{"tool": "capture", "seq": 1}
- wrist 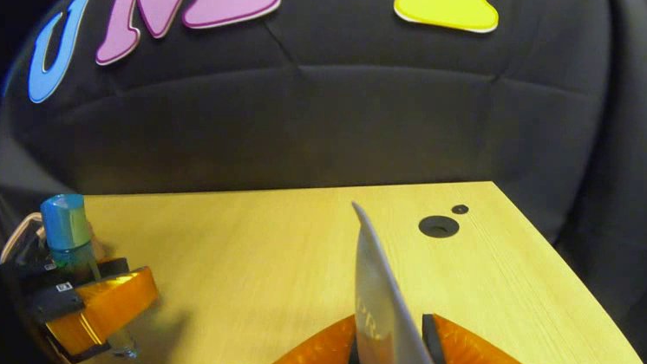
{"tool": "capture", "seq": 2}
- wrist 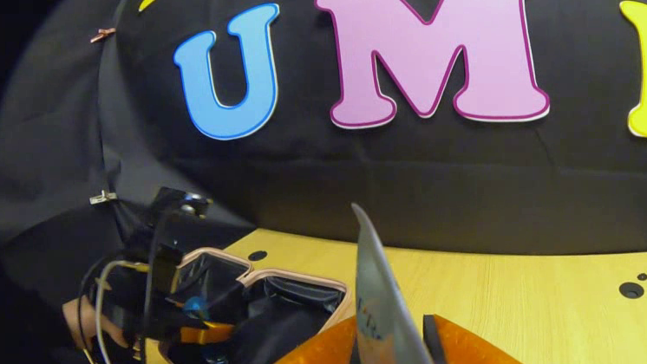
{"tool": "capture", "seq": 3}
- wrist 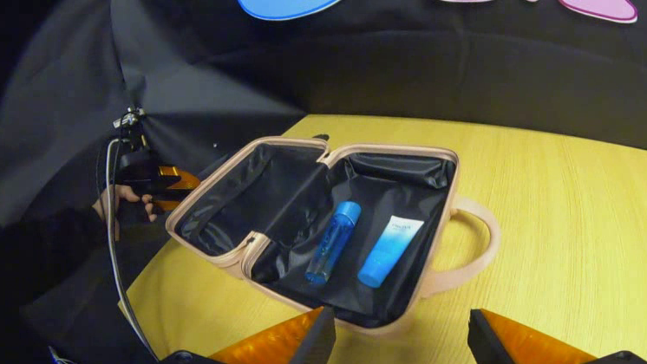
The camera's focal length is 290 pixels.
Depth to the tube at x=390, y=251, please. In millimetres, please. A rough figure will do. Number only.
356
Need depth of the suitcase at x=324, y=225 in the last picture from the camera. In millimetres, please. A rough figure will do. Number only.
451
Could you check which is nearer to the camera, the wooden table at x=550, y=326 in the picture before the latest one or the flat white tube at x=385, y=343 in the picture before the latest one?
flat white tube
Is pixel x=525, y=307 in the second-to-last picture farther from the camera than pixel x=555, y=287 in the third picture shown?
Yes
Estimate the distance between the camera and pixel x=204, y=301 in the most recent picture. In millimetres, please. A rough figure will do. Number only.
410
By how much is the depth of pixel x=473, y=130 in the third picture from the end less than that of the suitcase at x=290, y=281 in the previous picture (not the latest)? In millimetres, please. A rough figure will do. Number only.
108
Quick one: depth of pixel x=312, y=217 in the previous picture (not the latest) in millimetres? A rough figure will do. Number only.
666
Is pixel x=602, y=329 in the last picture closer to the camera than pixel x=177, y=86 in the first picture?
Yes
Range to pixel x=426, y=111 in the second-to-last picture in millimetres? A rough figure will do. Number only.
402
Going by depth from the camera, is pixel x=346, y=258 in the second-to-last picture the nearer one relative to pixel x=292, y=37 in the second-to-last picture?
No
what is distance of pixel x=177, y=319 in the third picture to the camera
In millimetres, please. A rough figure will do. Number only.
395
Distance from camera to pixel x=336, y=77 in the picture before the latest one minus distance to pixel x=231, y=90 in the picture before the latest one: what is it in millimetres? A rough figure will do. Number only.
-94
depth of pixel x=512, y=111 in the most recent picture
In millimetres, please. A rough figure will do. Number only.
456
